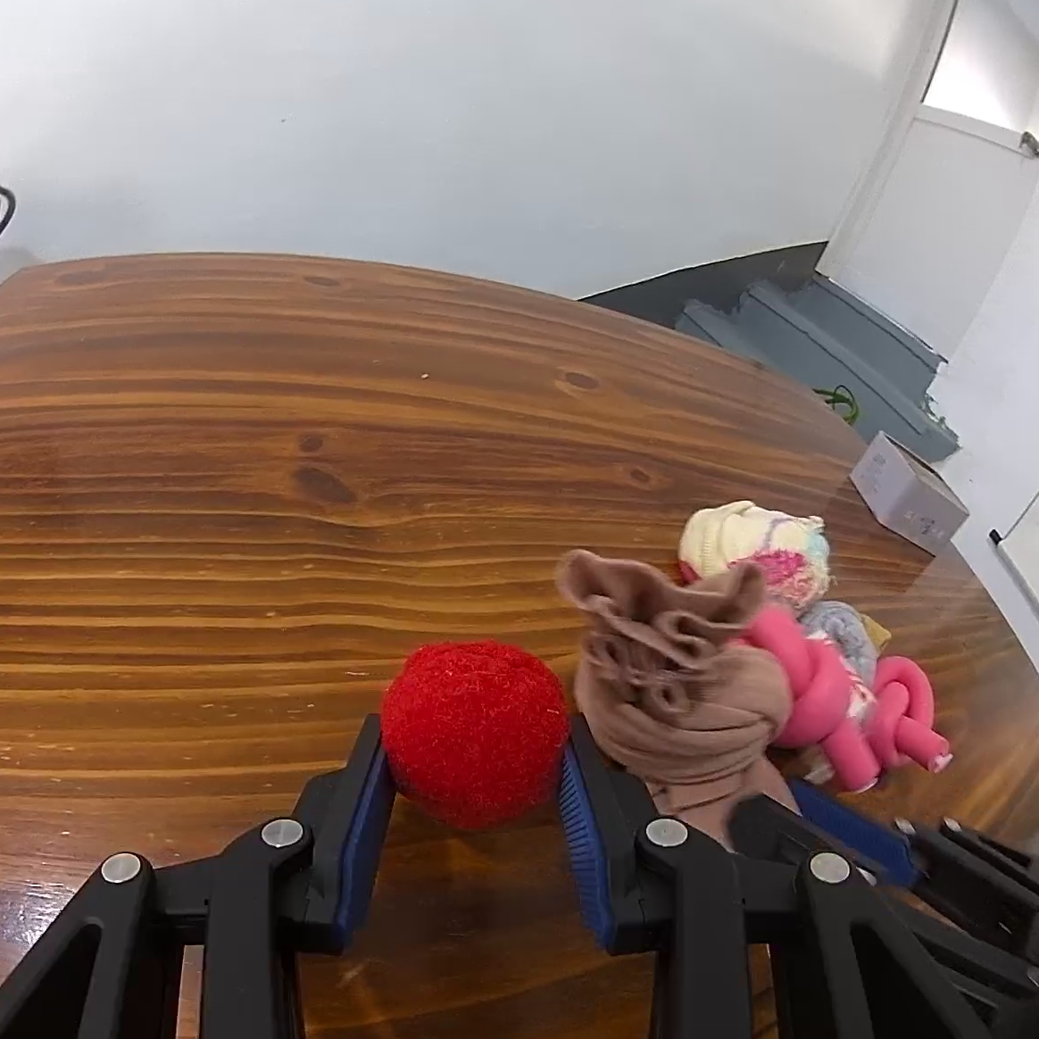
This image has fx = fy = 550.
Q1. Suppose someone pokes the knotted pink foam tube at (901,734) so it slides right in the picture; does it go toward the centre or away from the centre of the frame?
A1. away from the centre

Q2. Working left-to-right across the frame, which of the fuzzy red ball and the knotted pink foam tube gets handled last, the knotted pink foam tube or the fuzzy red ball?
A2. the knotted pink foam tube

